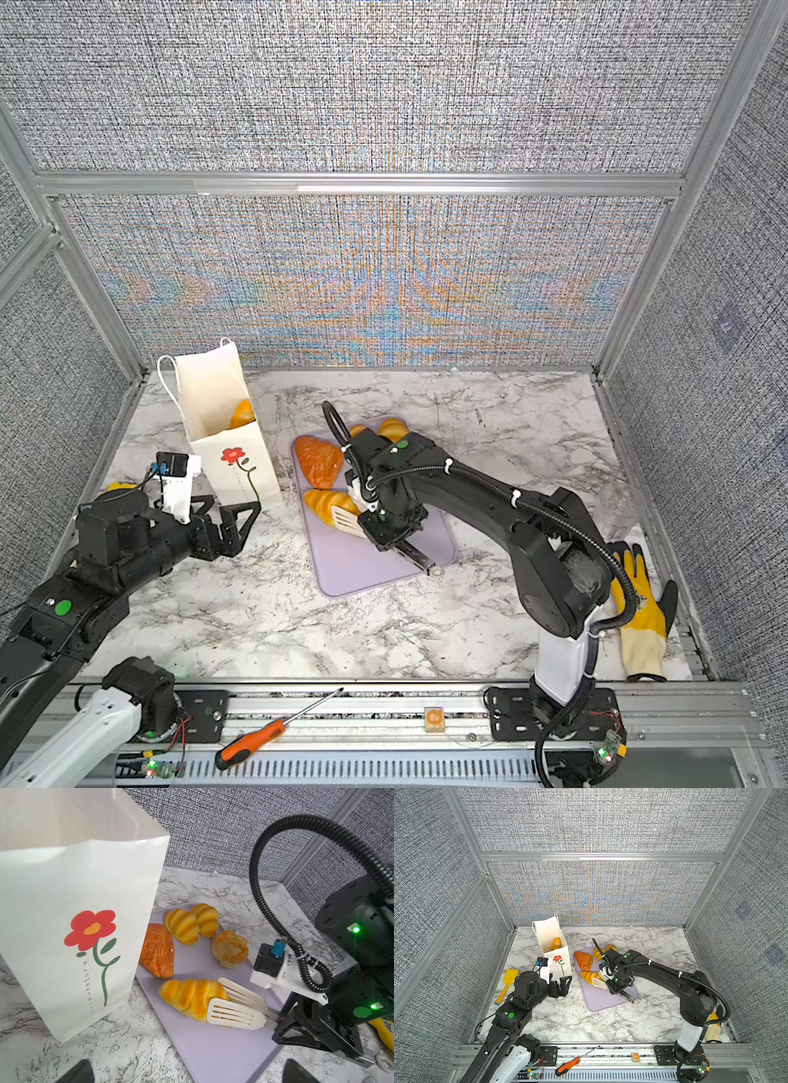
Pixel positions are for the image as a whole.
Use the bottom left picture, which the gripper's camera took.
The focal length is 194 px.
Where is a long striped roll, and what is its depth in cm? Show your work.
Position in the image: (186, 995)
Endpoints: (181, 1012), (206, 979)
Apparent size = √((206 − 181)² + (1012 − 979)²) = 41 px
Real size ≈ 6.4 cm
Distance = focal length × real size / apparent size = 194 × 6.4 / 41 = 30.3 cm
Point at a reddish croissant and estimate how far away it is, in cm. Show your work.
Position in the image: (157, 955)
Endpoints: (156, 977), (159, 923)
Apparent size = √((159 − 156)² + (977 − 923)²) = 54 px
Real size ≈ 10.2 cm
Distance = focal length × real size / apparent size = 194 × 10.2 / 54 = 36.6 cm
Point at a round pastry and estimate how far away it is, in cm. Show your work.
Position in the image: (230, 948)
Endpoints: (219, 933), (241, 963)
Apparent size = √((241 − 219)² + (963 − 933)²) = 37 px
Real size ≈ 7.9 cm
Distance = focal length × real size / apparent size = 194 × 7.9 / 37 = 41.4 cm
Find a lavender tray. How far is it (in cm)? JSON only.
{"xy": [216, 1052], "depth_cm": 33.9}
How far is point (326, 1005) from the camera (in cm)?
23.3
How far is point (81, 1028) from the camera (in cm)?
27.5
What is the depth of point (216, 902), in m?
0.583
